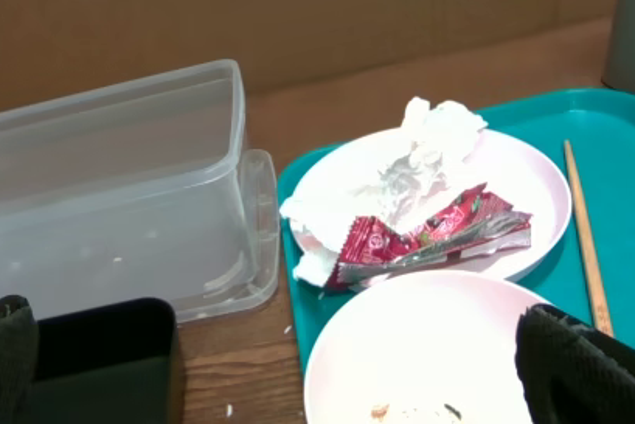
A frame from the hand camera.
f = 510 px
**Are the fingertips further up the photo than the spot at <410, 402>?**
Yes.

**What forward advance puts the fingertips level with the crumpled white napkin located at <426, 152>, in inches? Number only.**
9.6

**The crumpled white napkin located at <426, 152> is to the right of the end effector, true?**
Yes.

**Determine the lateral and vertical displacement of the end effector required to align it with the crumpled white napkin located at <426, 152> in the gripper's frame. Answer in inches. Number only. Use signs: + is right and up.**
(4.0, -3.4)

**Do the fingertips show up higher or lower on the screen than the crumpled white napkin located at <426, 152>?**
Lower.

